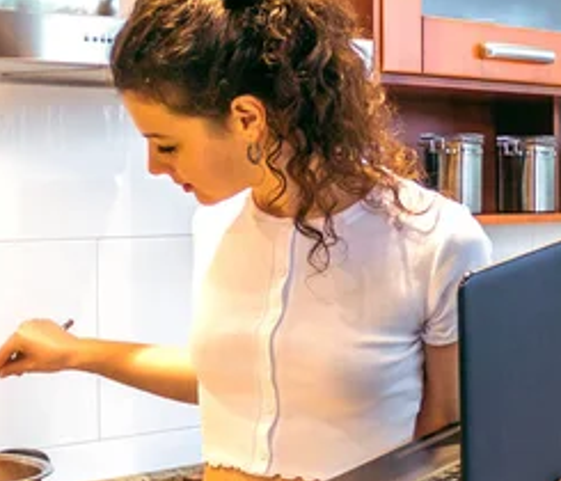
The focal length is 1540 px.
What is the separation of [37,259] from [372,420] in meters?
0.87

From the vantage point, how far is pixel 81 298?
2570 mm

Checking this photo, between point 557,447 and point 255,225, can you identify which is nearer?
point 557,447

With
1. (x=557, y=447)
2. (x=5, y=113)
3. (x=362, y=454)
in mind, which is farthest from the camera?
(x=5, y=113)

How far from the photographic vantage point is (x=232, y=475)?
1.86 metres

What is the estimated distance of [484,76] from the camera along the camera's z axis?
2.78 m

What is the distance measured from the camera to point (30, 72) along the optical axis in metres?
2.22

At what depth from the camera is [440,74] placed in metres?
2.70

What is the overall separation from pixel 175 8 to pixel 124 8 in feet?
2.89

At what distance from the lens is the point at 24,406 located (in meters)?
2.49

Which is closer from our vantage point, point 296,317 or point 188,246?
point 296,317

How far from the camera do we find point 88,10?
2.24m

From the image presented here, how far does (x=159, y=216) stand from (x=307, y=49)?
3.32 feet

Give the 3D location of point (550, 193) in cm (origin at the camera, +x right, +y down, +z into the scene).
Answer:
(55, -10, 324)

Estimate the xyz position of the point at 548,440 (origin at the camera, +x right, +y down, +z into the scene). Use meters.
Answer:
(0.26, 0.20, 1.52)

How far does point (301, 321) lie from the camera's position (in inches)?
71.7

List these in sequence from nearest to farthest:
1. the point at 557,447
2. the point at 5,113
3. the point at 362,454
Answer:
the point at 557,447
the point at 362,454
the point at 5,113

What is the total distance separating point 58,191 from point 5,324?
0.24 metres

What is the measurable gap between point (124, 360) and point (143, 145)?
635mm

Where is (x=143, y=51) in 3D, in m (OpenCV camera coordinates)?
(-0.16, -0.21, 1.74)

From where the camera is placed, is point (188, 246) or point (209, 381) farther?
point (188, 246)

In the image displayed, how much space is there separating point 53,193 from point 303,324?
32.6 inches

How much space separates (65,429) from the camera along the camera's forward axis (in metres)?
2.55
